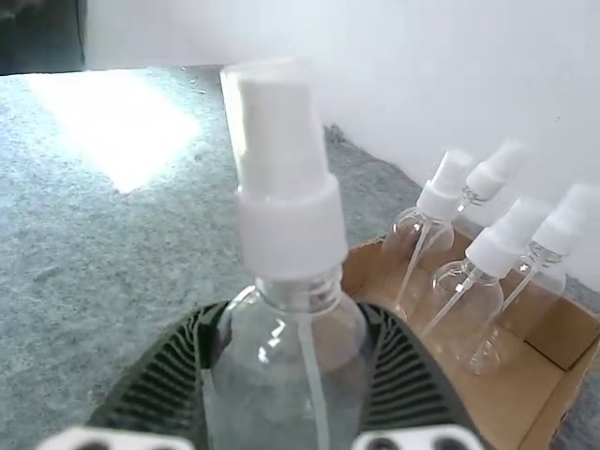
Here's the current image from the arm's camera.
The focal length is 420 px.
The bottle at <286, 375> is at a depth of 0.102 m.
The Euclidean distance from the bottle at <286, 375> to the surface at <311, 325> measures 0.014 m.
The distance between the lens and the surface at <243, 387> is 0.105 m.
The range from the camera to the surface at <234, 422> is 0.108 m.
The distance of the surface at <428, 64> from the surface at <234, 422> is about 0.458 m.
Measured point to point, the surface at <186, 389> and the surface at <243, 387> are 0.018 m apart.
